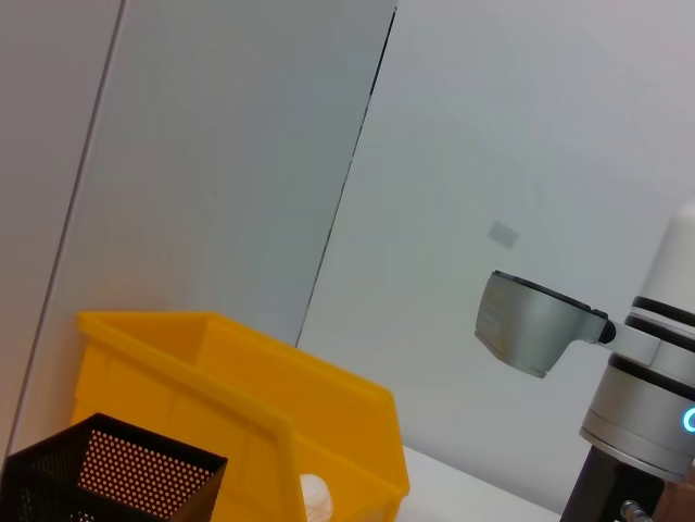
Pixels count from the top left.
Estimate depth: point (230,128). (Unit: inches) That's 22.1in.
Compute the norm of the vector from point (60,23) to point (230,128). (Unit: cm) I get 19.2cm.
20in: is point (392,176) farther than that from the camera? yes
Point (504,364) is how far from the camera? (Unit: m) 0.749m.
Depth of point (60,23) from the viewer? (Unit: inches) It's roughly 15.1in from the lens.
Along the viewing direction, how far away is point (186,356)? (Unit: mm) Maybe 551mm.
